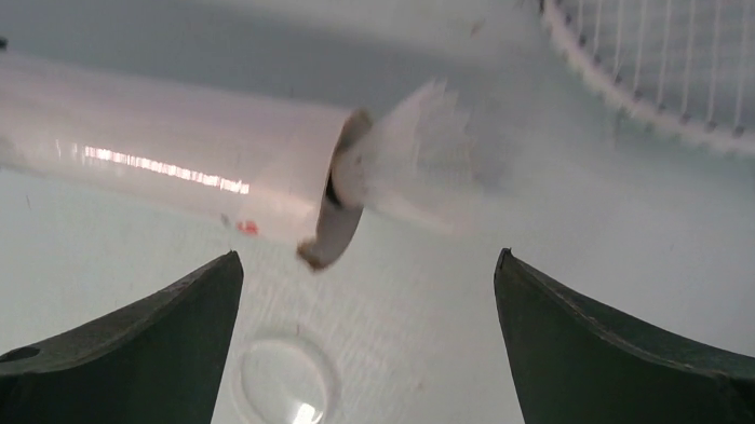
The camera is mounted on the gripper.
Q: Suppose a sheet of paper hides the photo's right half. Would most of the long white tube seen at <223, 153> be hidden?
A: No
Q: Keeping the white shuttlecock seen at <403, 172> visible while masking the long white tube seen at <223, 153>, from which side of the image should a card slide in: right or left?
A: Left
